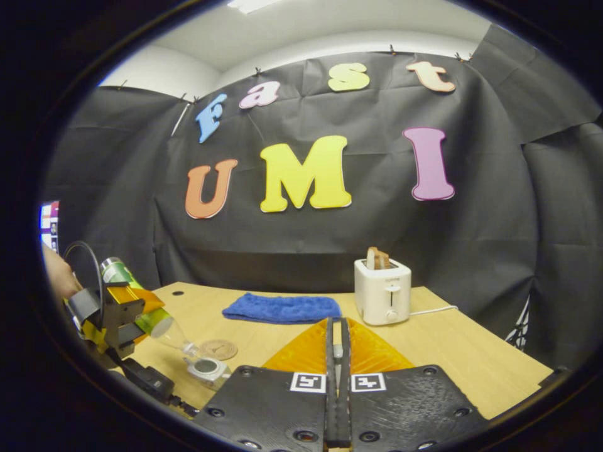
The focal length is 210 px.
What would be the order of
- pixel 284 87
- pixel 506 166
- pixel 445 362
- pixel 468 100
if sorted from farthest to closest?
pixel 284 87 → pixel 468 100 → pixel 506 166 → pixel 445 362

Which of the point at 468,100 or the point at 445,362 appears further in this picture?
the point at 468,100

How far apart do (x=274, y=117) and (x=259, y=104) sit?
177mm

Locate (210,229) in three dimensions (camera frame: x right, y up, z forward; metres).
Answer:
(-0.408, -0.015, 0.838)

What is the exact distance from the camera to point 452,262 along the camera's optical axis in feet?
1.69

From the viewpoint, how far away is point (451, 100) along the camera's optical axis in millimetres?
465

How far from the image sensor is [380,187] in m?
0.62

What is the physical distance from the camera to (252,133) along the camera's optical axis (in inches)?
33.05

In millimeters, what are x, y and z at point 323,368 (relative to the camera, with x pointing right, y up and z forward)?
(6, -77, 74)

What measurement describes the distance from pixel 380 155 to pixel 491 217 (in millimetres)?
446

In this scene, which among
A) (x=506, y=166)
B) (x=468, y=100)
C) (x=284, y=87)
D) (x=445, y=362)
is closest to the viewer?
(x=445, y=362)

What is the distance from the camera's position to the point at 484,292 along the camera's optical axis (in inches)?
16.08

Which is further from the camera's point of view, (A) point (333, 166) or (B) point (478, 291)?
(A) point (333, 166)

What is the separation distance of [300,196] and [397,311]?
1.739 feet

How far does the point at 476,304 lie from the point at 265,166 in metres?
0.98

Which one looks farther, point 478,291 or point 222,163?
point 222,163

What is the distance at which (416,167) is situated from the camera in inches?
21.87

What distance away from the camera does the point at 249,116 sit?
860mm

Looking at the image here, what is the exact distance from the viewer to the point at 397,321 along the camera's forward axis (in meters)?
0.40

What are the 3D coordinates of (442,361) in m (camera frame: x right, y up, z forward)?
(0.229, -0.273, 0.211)

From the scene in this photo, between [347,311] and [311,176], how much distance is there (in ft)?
1.75

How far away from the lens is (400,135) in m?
0.59

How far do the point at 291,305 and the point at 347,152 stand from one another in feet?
2.03
